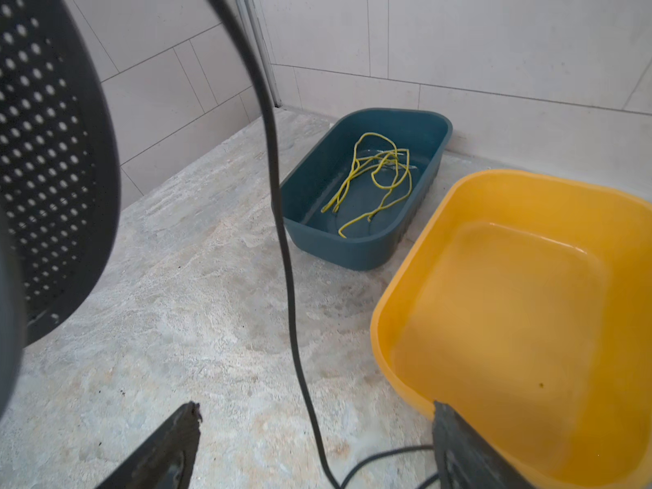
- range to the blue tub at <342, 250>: 29.3 cm.
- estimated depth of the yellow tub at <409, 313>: 27.8 cm.
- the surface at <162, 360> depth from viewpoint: 30.3 cm.
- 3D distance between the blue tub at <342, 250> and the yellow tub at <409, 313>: 9.1 cm.
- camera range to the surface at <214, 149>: 60.7 cm.
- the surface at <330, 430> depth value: 23.1 cm.
